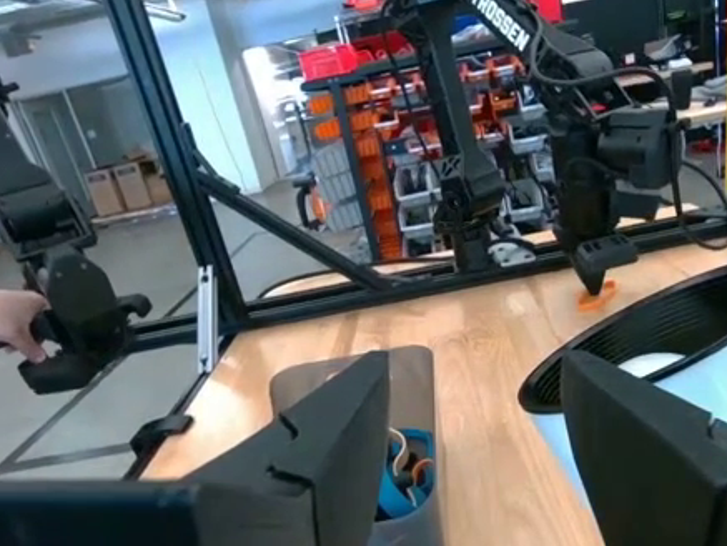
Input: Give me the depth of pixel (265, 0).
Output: Roughly 488.3 centimetres.
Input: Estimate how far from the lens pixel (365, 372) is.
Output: Roughly 9.3 centimetres.
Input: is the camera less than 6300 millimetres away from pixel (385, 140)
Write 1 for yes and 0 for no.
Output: 1
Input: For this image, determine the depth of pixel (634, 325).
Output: Depth: 23.5 centimetres.
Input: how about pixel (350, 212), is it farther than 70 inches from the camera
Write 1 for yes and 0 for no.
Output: 1
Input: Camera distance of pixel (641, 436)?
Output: 7.0 centimetres.
